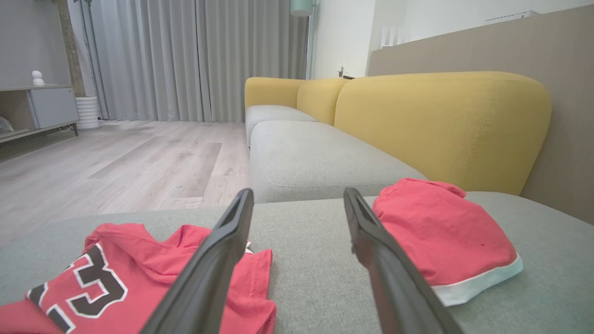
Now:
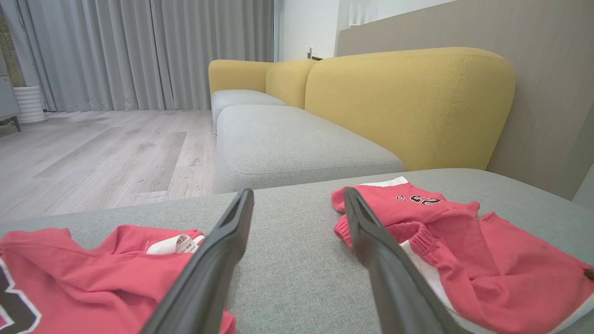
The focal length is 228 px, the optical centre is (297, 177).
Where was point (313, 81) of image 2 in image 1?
[344, 99]
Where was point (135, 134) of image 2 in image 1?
[176, 143]
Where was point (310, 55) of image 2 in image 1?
[341, 74]
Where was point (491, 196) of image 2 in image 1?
[518, 222]
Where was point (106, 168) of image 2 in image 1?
[150, 173]
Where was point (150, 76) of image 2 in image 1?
[192, 91]
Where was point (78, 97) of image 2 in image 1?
[128, 107]
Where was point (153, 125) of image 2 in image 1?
[192, 135]
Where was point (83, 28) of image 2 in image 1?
[137, 47]
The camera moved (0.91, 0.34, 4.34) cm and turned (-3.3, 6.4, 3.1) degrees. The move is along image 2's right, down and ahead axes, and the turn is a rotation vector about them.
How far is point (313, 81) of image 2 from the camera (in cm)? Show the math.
Same point in image 1: (344, 99)
Lens distortion: small
Corrected for the turn = (344, 99) rotated by (3.3, -6.4, -3.1) degrees = (314, 84)
Shift in y = 84 - 81 = 3 px, too small to triangulate
Estimated depth: about 144.8 cm
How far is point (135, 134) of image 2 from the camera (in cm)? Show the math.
Same point in image 1: (176, 143)
Lens distortion: small
Corrected for the turn = (176, 143) rotated by (3.3, -6.4, -3.1) degrees = (137, 134)
Shift in x = 137 - 135 = 2 px, too small to triangulate
Estimated depth: about 192.8 cm
